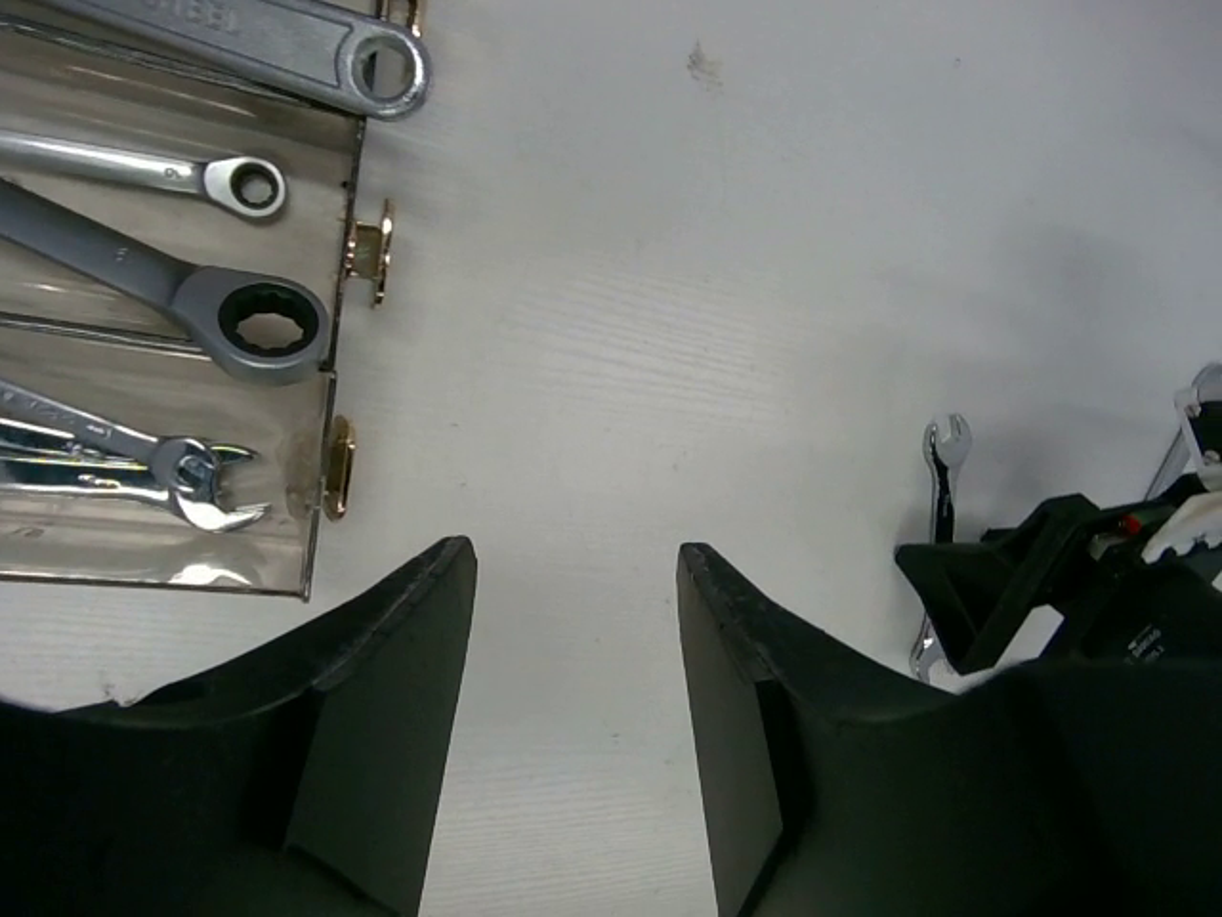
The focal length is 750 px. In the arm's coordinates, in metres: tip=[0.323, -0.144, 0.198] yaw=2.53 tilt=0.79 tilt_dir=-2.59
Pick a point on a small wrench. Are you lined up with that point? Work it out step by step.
Small wrench: at (948, 434)
Where the gripper would land, going straight down: (431, 440)
Gap right in the image ≈ 0.276 m
Gap up in the image ≈ -0.007 m
Image right, in the arm's axes = (cos(yaw), sin(yaw)) = (cos(2.53), sin(2.53)) = (-0.819, 0.574)
Image up, in the arm's axes = (-sin(yaw), cos(yaw)) = (-0.574, -0.819)
Move = gap right * image right + gap up * image up = 0.276 * (-0.819, 0.574) + (-0.007) * (-0.574, -0.819) = (-0.222, 0.164) m
Goal = tip + move = (0.323, -0.144) + (-0.222, 0.164) = (0.101, 0.020) m
Length of the move = sqrt((-0.222)^2 + 0.164^2) = 0.276 m
Lined up (within 0.02 m)? 0.276 >= 0.02, so no
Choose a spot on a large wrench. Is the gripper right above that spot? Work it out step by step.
Large wrench: at (312, 48)
Where the gripper would land, going straight down: (431, 440)
Gap right in the image ≈ -0.042 m
Gap up in the image ≈ 0.124 m
Image right, in the arm's axes = (cos(yaw), sin(yaw)) = (cos(2.53), sin(2.53)) = (-0.819, 0.574)
Image up, in the arm's axes = (-sin(yaw), cos(yaw)) = (-0.574, -0.819)
Move = gap right * image right + gap up * image up = -0.042 * (-0.819, 0.574) + 0.124 * (-0.574, -0.819) = (-0.037, -0.126) m
Goal = tip + move = (0.323, -0.144) + (-0.037, -0.126) = (0.286, -0.270) m
Length of the move = sqrt((-0.037)^2 + (-0.126)^2) = 0.131 m
Lined up (within 0.02 m)? 0.131 >= 0.02, so no
